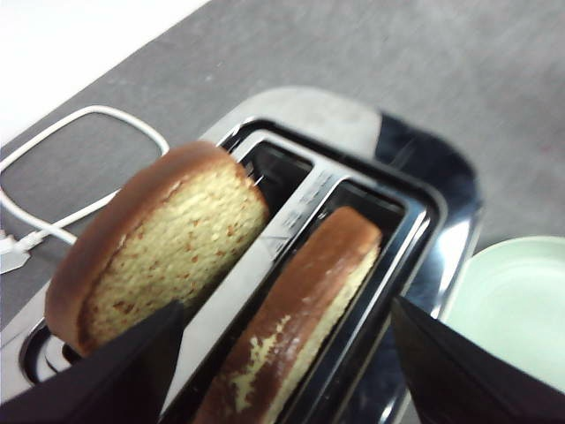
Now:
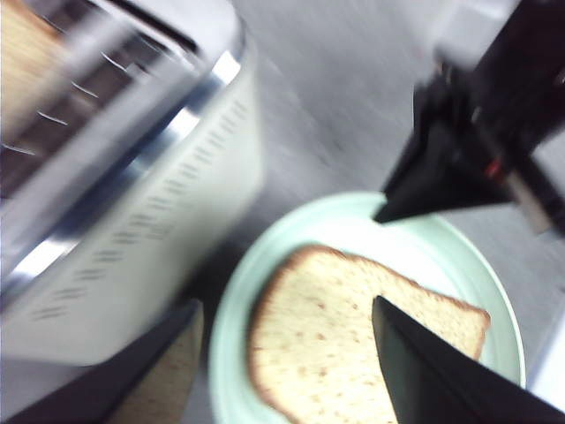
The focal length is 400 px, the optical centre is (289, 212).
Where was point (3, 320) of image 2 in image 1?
out of view
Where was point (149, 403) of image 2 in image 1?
on the gripper
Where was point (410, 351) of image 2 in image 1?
on the gripper
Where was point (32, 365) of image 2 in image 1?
out of view
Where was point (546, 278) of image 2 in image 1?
out of view
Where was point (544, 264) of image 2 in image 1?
out of view
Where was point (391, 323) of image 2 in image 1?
on the gripper
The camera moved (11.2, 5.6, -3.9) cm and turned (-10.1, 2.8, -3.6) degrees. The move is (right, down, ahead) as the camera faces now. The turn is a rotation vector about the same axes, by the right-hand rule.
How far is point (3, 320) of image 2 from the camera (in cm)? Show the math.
Match in image 1: out of view, so can't triangulate
Depth by eye ≈ 18.7 cm
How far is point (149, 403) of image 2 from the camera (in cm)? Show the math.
Match in image 1: it moves with the camera, so can't triangulate
Depth by eye ≈ 8.7 cm
